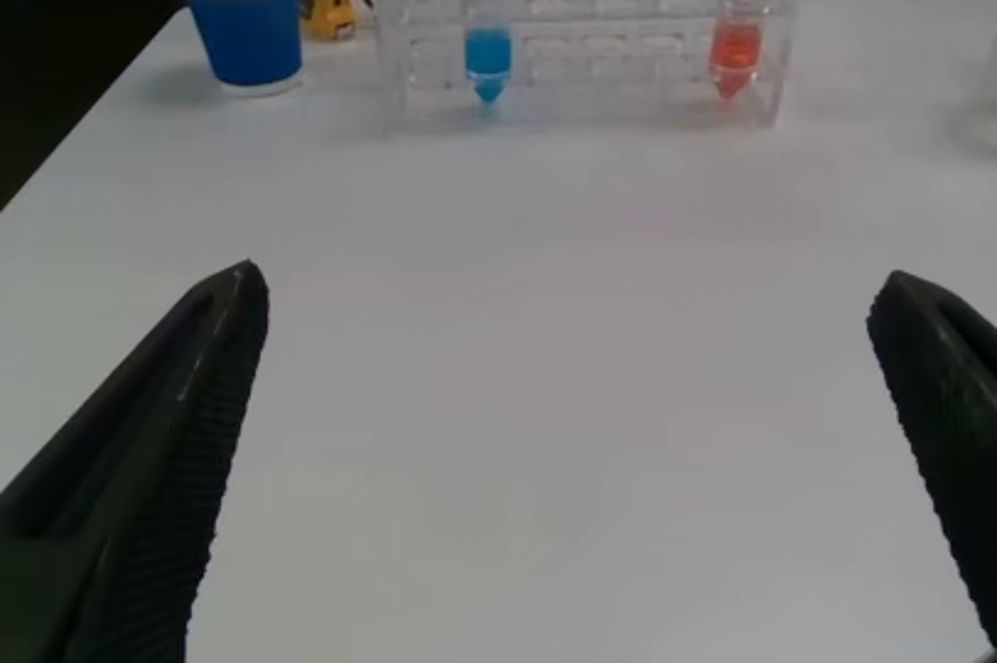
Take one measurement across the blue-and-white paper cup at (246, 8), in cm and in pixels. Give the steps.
True size ≈ 6.2 cm
Opposite edges: (192, 11), (295, 6)
Apparent size = √((295 − 192)² + (11 − 6)²) = 103 px
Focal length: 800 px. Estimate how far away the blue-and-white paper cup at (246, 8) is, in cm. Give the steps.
Depth = focal length × true size ÷ apparent size = 800 × 6.2 ÷ 103 = 48.2 cm
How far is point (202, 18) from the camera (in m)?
0.492
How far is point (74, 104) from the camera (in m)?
2.252
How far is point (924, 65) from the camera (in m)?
0.538
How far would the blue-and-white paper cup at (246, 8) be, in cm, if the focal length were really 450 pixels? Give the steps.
Depth = focal length × true size ÷ apparent size = 450 × 6.2 ÷ 103 = 27.1 cm
